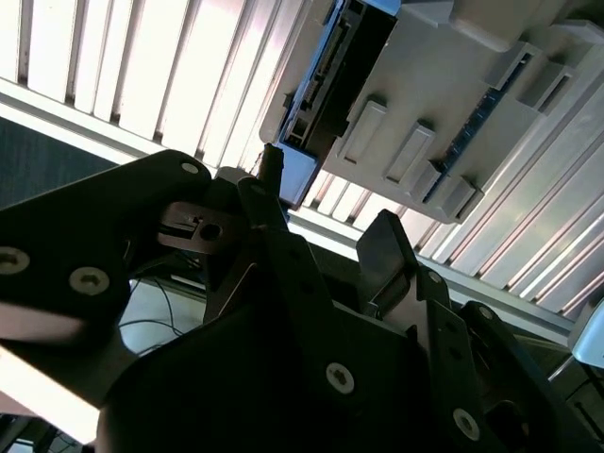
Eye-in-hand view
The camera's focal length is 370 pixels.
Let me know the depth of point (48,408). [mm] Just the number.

61

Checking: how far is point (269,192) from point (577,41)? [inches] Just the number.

11.8

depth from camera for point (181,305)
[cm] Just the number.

137.2

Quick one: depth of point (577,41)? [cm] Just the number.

27.7

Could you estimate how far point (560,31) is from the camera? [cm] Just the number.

27.4

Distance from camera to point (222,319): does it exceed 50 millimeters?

Yep

